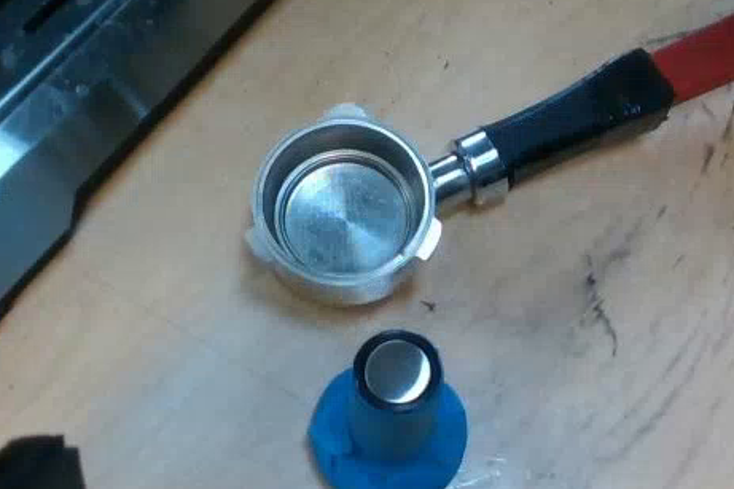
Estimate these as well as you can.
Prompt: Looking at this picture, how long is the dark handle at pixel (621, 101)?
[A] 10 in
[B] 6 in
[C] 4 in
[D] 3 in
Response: [D]

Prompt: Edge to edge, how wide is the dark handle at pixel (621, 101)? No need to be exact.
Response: 1 in

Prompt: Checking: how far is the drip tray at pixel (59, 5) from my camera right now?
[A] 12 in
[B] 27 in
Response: [A]

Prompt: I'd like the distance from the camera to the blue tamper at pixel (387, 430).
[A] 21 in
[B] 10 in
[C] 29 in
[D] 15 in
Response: [B]

